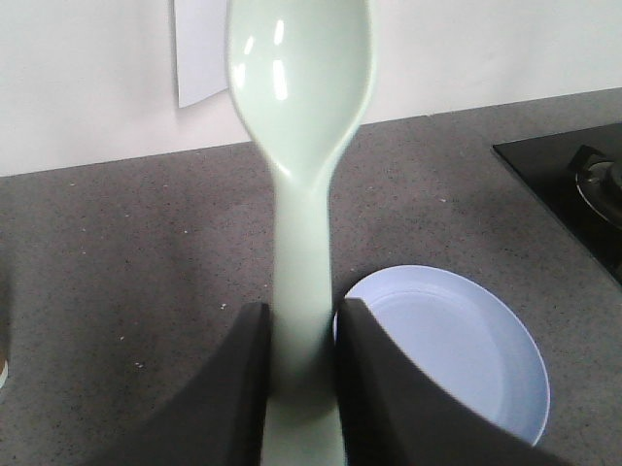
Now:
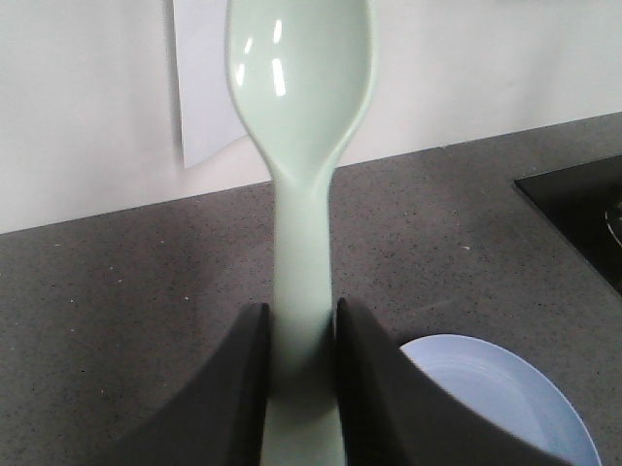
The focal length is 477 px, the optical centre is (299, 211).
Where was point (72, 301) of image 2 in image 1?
[84, 230]
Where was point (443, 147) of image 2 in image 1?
[428, 115]
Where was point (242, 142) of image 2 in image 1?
hidden
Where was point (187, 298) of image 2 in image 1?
[186, 232]
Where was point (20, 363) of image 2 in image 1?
[38, 277]
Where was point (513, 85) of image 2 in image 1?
[493, 57]
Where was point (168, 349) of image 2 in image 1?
[168, 271]
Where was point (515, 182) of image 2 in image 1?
[493, 147]
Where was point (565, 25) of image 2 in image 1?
[540, 0]
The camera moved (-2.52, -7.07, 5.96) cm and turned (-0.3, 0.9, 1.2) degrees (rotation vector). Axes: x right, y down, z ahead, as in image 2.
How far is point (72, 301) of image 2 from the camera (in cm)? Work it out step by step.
Match in image 1: (84, 230)
Lens distortion: small
Corrected for the turn = (84, 230) rotated by (0.3, -0.9, -1.2) degrees = (75, 232)
Parallax in y = 232 - 301 = -69 px
Pixels from centre = 232 - 211 = 21 px
Depth = (focal length · move down - pixels from centre · move ahead) / parallax = (477 · (-7.07) - 21 · 5.96) / (-69) = (-3372.39 - 125.16) / (-69) = -3497.55 / (-69) = 50.7 cm
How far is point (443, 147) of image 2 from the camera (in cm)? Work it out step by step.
Match in image 1: (428, 115)
Lens distortion: small
Corrected for the turn = (428, 115) rotated by (0.3, -0.9, -1.2) degrees = (418, 110)
Parallax in y = 110 - 147 = -37 px
Pixels from centre = 110 - 211 = -101 px
Depth = (focal length · move down - pixels from centre · move ahead) / parallax = (477 · (-7.07) - (-101) · 5.96) / (-37) = (-3372.39 - (-601.96)) / (-37) = -2770.43 / (-37) = 74.9 cm
